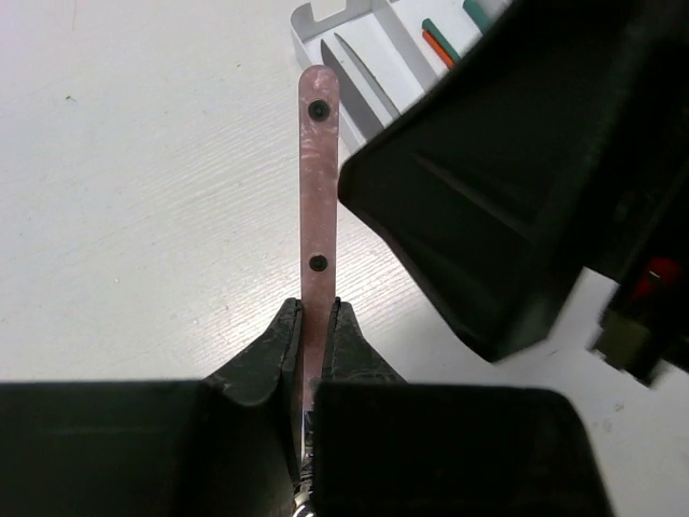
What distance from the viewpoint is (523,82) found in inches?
3.04

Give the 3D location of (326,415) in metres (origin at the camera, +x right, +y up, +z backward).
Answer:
(-0.001, -0.014, -0.039)

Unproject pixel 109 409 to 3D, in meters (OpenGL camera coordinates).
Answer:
(-0.018, -0.011, -0.033)

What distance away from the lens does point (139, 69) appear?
14.64 inches

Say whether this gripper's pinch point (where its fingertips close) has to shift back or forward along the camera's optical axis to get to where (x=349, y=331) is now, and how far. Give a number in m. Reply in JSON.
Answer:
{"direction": "back", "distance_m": 0.039}

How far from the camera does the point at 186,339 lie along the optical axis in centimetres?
30.8

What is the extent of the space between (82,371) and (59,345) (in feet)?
0.091

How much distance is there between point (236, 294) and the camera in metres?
0.314

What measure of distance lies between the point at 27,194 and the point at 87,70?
124mm

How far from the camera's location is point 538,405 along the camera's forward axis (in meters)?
0.033

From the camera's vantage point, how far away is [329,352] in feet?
0.316

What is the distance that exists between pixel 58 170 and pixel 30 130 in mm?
50

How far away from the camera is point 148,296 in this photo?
1.044 feet

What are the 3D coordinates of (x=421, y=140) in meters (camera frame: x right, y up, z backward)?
(0.020, 0.029, -0.101)

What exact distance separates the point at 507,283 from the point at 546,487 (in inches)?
2.27

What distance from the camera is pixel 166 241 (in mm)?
329

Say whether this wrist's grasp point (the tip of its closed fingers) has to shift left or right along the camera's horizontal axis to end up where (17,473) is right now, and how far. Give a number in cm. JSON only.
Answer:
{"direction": "left", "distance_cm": 1.7}

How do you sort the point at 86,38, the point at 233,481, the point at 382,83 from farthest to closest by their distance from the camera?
the point at 86,38 → the point at 382,83 → the point at 233,481

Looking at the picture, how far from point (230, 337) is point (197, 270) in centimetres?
5.8

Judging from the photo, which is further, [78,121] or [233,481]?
[78,121]

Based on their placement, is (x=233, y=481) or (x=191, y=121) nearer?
(x=233, y=481)

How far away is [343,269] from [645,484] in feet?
0.784

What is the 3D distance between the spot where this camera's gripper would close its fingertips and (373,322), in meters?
0.159

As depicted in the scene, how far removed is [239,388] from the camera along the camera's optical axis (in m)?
0.074

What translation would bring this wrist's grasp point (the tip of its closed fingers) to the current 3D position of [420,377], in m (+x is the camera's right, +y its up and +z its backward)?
(0.063, -0.063, -0.142)

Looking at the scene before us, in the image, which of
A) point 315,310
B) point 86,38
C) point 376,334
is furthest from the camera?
point 86,38

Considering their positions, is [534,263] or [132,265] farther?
[132,265]
